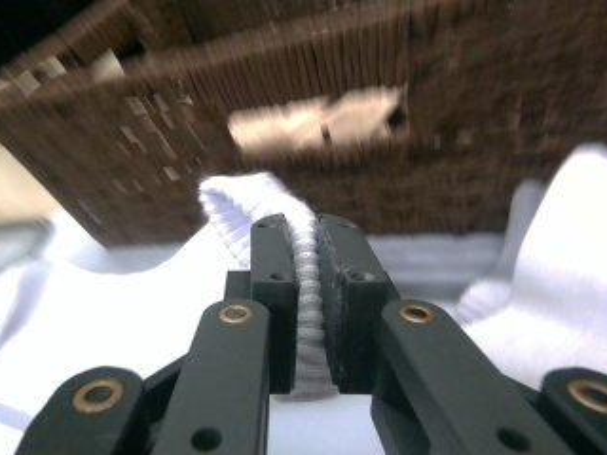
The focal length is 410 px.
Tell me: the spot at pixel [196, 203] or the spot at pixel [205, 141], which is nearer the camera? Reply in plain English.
The spot at pixel [205, 141], it seems.
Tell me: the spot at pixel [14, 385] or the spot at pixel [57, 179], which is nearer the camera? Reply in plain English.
The spot at pixel [14, 385], it seems.
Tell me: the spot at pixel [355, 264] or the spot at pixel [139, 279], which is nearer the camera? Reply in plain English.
The spot at pixel [355, 264], it seems.
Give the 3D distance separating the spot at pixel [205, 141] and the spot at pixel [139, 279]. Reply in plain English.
Straight line: 92 mm.
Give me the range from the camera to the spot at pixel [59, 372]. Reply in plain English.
It's roughly 200 mm from the lens.
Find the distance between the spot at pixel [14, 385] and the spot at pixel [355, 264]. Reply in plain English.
Looks like 215 mm.
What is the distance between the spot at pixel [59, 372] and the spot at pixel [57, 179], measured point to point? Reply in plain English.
Straight line: 116 mm.
